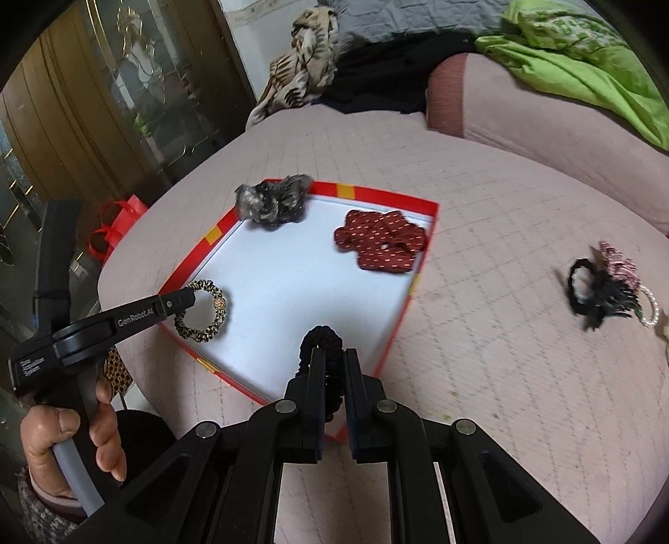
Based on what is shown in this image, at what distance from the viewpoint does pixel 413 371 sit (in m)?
0.194

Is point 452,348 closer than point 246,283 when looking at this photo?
Yes

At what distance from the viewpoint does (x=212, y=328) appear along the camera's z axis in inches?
8.73

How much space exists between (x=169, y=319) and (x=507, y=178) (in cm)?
54.3

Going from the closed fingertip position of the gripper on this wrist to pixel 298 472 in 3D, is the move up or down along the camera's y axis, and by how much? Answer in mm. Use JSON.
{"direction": "down", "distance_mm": 106}

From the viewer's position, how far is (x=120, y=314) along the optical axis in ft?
0.351

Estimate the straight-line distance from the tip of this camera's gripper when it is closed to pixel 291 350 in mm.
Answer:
100

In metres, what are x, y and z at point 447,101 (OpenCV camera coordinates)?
(0.263, -0.423, 0.419)

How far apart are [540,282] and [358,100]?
624mm

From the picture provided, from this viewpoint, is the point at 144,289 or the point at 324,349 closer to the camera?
the point at 324,349

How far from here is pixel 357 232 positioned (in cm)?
25.1

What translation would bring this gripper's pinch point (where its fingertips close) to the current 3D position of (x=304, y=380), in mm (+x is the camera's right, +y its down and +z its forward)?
(-11, -1, -34)

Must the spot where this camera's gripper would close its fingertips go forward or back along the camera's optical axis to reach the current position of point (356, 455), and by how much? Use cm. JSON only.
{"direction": "back", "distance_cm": 6.4}

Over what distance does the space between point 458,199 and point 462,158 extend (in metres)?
0.145

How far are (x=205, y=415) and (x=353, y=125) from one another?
0.611 m

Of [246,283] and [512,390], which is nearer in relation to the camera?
[512,390]

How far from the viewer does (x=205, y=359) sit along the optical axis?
22.3 centimetres

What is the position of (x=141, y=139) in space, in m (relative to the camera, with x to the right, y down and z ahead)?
(-0.717, -0.568, 0.649)

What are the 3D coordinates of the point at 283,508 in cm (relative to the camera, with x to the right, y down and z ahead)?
(-3.7, 17.6, 14.8)

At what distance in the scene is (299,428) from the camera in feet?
0.236

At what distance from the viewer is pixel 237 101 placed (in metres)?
0.892

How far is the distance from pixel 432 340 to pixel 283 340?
13.3 centimetres

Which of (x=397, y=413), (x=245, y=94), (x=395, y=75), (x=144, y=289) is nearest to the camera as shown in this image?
(x=397, y=413)

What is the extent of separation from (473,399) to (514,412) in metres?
0.042

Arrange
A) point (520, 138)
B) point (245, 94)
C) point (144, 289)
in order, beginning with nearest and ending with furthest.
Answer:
point (144, 289), point (520, 138), point (245, 94)

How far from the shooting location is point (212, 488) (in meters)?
0.048

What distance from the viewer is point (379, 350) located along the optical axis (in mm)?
206
